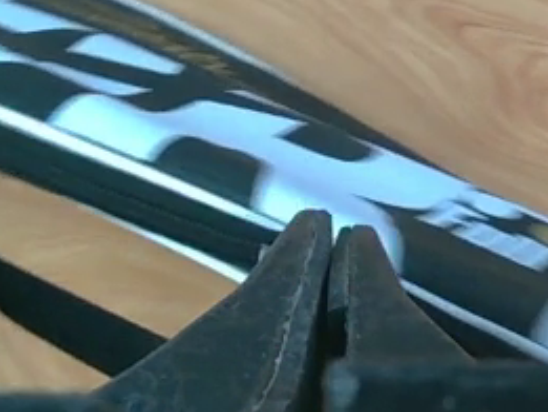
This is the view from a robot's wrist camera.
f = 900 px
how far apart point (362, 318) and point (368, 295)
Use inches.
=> It comes to 0.3 in.
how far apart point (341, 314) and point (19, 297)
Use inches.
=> It comes to 15.2 in.
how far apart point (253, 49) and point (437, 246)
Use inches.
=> It comes to 11.9 in.
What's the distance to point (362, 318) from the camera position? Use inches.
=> About 3.8 in.
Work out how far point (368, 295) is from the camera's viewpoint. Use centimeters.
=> 10.4 cm or so.
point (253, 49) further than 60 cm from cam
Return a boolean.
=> false
